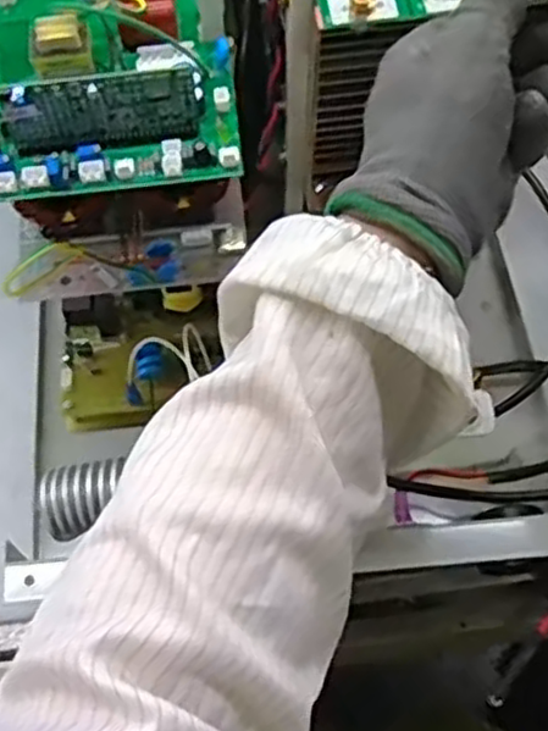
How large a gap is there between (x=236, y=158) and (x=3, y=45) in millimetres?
130

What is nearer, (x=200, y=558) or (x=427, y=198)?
(x=200, y=558)

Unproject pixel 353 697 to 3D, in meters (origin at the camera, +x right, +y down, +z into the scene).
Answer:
(0.082, 0.348, 0.872)

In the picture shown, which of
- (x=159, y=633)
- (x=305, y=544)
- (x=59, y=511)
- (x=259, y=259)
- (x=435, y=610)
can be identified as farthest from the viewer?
(x=435, y=610)

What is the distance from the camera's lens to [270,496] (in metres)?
0.275

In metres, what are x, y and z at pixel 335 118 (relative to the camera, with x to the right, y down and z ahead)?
(0.033, -0.133, 0.447)

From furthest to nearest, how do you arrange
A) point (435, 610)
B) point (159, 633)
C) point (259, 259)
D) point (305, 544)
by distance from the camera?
1. point (435, 610)
2. point (259, 259)
3. point (305, 544)
4. point (159, 633)

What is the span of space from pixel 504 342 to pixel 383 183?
27.5cm

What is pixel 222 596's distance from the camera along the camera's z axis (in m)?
0.260

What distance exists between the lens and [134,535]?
0.861ft

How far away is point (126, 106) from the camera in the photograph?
338mm

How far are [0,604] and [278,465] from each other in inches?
11.65

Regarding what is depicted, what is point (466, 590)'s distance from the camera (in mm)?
505

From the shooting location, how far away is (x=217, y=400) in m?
0.290

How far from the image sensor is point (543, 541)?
43.0 centimetres

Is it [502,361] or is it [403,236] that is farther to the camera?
[502,361]

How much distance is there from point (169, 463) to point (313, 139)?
241mm

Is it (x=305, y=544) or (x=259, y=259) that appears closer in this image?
(x=305, y=544)

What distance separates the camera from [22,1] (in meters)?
0.385

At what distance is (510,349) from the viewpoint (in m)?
0.547

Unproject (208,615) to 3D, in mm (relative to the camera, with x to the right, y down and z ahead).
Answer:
(-20, 77, 253)

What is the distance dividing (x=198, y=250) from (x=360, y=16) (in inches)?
5.57

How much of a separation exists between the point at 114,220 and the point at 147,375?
110 millimetres
